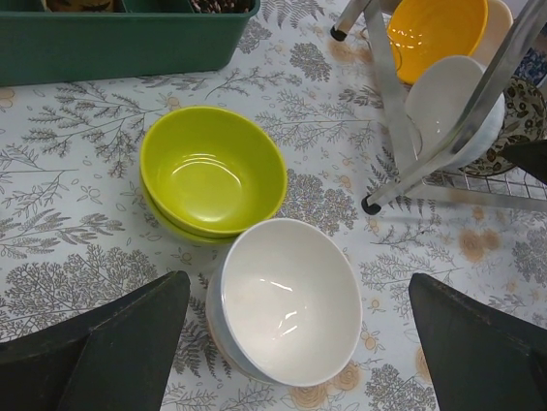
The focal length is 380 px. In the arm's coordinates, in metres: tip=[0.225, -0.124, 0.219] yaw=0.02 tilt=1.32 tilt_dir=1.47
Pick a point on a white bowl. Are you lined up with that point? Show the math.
White bowl: at (285, 300)
Going straight down, the gripper lands at: (228, 325)
Error right in the image ~ 0.058 m
Error up in the image ~ 0.033 m
Image right, in the arm's axes = (cos(yaw), sin(yaw)) = (cos(0.02), sin(0.02)) = (1.000, 0.020)
Image up, in the arm's axes = (-sin(yaw), cos(yaw)) = (-0.020, 1.000)
Move = error right * image right + error up * image up = 0.058 * (1.000, 0.020) + 0.033 * (-0.020, 1.000) = (0.057, 0.034) m
New position = tip + move = (0.225, -0.124) + (0.057, 0.034) = (0.282, -0.090) m
Distance to move = sqrt(0.057**2 + 0.034**2) = 0.066 m
Lined up (within 0.02 m)? 0.066 >= 0.02, so no
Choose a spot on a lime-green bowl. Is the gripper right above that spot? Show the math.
Lime-green bowl: at (211, 170)
Going straight down, the gripper lands at: (228, 325)
Error right in the image ~ -0.012 m
Error up in the image ~ 0.142 m
Image right, in the arm's axes = (cos(yaw), sin(yaw)) = (cos(0.02), sin(0.02)) = (1.000, 0.020)
Image up, in the arm's axes = (-sin(yaw), cos(yaw)) = (-0.020, 1.000)
Move = error right * image right + error up * image up = -0.012 * (1.000, 0.020) + 0.142 * (-0.020, 1.000) = (-0.015, 0.142) m
New position = tip + move = (0.225, -0.124) + (-0.015, 0.142) = (0.210, 0.018) m
Distance to move = sqrt((-0.015)**2 + 0.142**2) = 0.143 m
Lined up (within 0.02 m)? 0.143 >= 0.02, so no
